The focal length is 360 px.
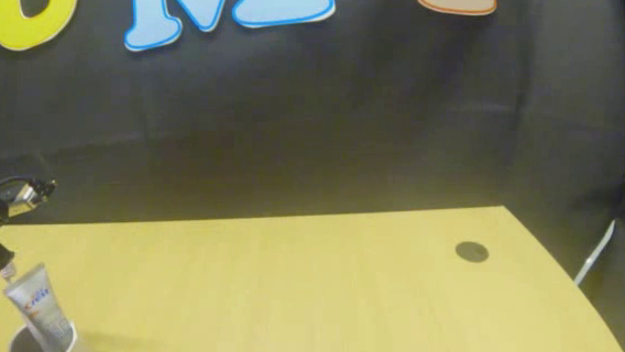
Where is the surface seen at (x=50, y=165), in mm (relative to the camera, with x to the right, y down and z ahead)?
(-546, -44, 598)

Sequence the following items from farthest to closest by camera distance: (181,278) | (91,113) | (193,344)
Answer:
(91,113) > (181,278) > (193,344)

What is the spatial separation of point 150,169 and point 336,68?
38.8 centimetres

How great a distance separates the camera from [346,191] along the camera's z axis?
0.622 m

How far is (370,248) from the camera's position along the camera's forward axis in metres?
0.532

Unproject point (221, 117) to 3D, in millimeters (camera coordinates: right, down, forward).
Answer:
(-147, -113, 566)

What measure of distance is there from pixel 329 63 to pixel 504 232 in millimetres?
436

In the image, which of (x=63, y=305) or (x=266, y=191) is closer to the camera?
(x=63, y=305)

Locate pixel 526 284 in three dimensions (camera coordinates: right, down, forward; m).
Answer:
(0.319, 0.161, 0.424)

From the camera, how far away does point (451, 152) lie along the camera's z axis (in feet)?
1.925

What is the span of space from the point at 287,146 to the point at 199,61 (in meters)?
0.218

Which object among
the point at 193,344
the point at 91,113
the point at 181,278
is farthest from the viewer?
the point at 91,113

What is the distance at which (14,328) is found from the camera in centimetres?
31.1

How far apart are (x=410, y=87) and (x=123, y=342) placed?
1.893 feet

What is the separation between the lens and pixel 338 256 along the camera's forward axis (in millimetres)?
514

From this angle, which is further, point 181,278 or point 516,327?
point 181,278

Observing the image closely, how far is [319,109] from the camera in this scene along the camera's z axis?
1.822 feet

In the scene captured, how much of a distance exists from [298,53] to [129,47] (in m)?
0.297

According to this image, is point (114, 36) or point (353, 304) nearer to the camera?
point (353, 304)

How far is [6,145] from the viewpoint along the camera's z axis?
1.871ft

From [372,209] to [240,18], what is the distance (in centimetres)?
43.1

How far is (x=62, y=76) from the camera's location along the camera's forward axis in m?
0.541

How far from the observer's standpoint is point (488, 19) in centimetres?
48.2
